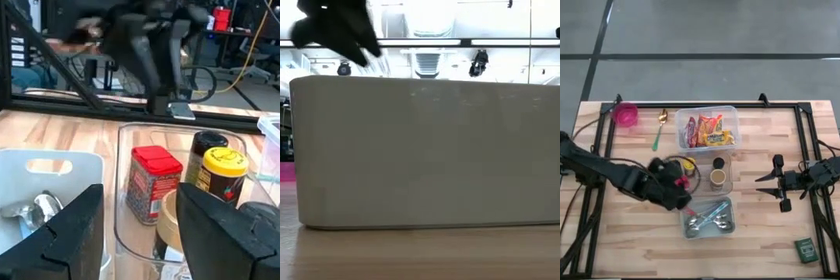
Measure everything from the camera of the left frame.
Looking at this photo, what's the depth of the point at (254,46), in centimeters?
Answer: 398.9
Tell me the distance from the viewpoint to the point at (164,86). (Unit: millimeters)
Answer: 361
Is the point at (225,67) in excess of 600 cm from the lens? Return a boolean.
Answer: false
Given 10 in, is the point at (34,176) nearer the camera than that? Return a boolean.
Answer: false
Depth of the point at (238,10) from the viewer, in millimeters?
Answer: 3832
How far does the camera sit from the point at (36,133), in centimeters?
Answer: 61.9
